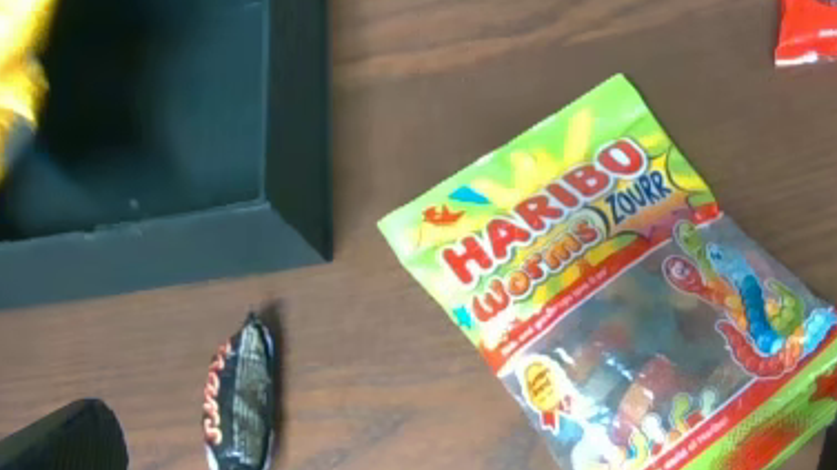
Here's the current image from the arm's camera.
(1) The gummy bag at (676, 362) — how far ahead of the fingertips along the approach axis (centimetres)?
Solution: approximately 16.7 centimetres
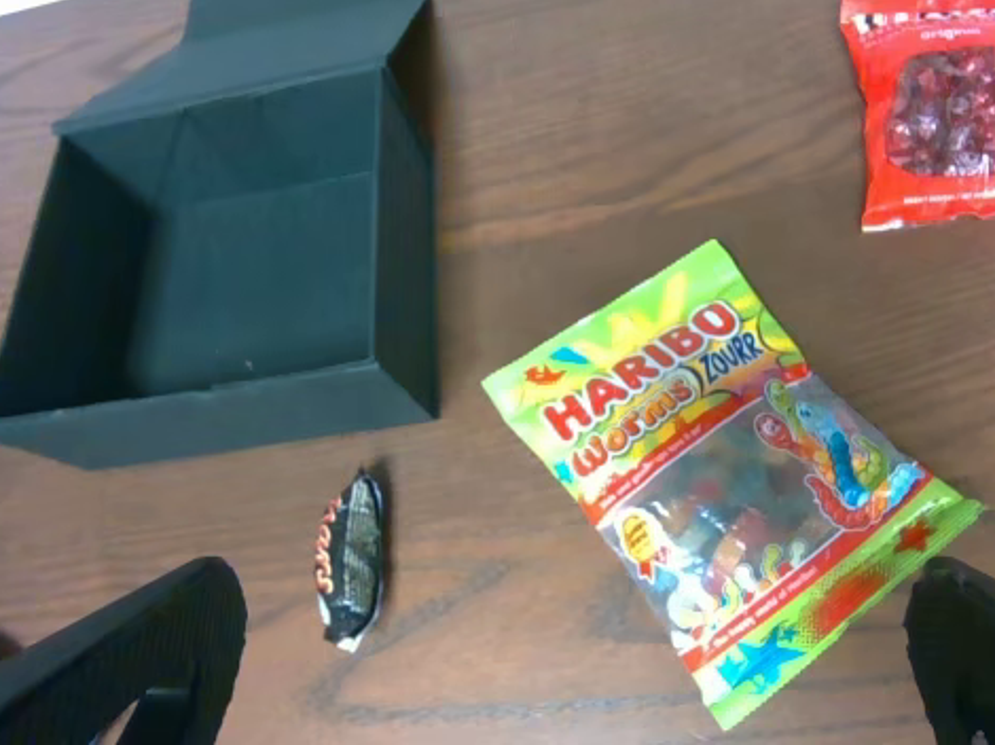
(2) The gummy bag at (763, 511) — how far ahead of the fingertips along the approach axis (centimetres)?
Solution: approximately 16.9 centimetres
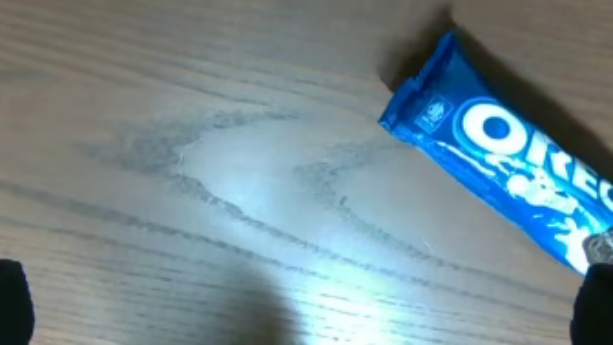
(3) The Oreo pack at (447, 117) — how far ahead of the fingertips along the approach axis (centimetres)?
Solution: approximately 16.2 centimetres
